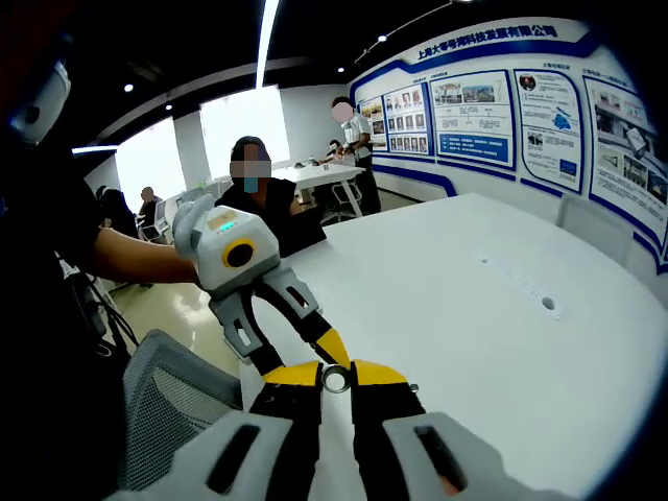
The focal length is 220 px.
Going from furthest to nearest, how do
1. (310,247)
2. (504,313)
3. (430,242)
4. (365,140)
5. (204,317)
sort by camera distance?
(365,140) > (204,317) > (310,247) > (430,242) > (504,313)

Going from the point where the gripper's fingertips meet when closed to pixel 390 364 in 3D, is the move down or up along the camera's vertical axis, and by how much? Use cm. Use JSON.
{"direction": "down", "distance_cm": 9.8}

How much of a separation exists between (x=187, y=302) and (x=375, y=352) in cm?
225.1

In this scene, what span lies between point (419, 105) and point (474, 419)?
332.1 cm

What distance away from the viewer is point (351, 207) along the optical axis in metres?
2.645

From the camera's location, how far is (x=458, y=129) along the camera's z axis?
197.4 centimetres

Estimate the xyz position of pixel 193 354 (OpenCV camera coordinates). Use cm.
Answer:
(-21.3, 14.2, 25.2)

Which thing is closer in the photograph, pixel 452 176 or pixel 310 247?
pixel 310 247

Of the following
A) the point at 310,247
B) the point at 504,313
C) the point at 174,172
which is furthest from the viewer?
the point at 174,172

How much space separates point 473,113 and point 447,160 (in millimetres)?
781

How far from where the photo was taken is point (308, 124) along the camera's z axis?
4.042m

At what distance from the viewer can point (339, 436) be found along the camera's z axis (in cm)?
20.9

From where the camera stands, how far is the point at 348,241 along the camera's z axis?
2.250ft

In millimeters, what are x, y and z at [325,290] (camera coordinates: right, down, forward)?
(-28, 71, 485)

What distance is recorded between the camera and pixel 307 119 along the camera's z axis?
156.81 inches

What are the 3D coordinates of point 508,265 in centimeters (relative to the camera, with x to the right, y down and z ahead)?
(44.4, 1.9, 44.6)

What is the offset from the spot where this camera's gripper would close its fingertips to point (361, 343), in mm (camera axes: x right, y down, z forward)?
(36, 79, 217)

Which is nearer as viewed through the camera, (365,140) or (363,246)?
(363,246)

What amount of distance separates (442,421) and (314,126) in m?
4.985

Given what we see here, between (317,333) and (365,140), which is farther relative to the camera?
(365,140)

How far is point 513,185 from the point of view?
1598 millimetres

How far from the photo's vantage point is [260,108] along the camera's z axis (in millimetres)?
3564

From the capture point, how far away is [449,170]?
7.920 feet

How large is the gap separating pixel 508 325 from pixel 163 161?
5.419m

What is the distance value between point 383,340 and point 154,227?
12.746 ft

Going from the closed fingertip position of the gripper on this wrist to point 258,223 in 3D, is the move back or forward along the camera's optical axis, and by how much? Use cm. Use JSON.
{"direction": "forward", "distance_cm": 3.7}

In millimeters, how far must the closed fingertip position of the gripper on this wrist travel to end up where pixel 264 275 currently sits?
113
